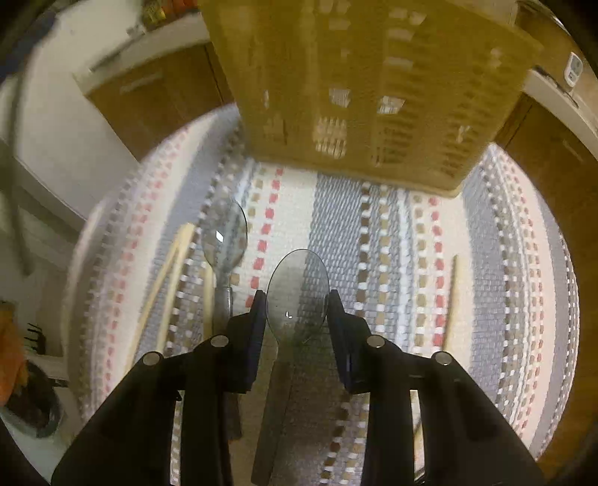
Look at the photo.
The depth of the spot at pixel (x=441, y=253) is 144 millimetres.
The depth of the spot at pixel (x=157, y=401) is 52 millimetres.
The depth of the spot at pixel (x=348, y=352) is 77 millimetres.
